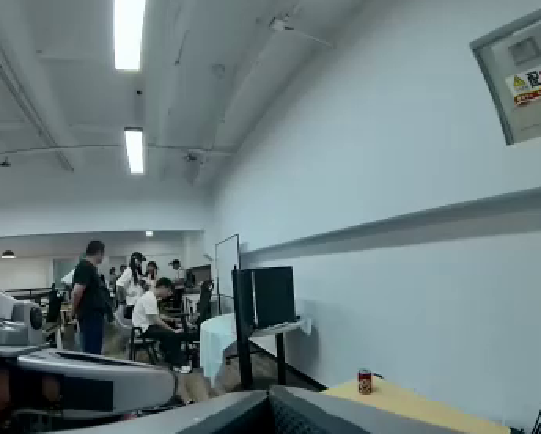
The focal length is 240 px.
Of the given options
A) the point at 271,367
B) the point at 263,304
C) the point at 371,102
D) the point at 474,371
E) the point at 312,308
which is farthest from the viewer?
the point at 271,367

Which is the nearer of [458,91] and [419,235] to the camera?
[458,91]

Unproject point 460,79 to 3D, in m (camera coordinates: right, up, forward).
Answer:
(0.902, 0.718, 0.935)

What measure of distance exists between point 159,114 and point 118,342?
137.52 inches

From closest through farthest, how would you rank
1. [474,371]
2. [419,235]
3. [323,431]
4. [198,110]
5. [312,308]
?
1. [323,431]
2. [474,371]
3. [419,235]
4. [312,308]
5. [198,110]

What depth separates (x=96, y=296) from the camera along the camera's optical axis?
1875 millimetres

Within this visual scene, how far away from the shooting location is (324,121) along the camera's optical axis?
187.4cm

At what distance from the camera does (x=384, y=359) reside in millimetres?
1278

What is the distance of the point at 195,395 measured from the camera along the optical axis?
5.675ft

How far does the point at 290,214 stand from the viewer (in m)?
2.233

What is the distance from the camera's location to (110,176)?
410.1cm

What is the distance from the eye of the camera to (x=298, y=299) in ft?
7.366

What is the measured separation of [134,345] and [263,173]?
2.597 m

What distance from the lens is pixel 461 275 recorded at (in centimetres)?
98.2

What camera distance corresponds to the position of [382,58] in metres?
1.369

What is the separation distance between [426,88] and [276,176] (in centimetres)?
164.1

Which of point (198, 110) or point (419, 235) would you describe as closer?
point (419, 235)

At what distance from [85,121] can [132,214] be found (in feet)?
5.961

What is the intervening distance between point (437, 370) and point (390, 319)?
422mm

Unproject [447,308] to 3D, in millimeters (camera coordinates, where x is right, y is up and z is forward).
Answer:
(941, -445, 1008)

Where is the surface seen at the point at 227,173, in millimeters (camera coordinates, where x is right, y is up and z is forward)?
(-730, 745, 4058)

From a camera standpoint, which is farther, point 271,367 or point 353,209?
point 271,367

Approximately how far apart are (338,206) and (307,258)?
27.72 inches
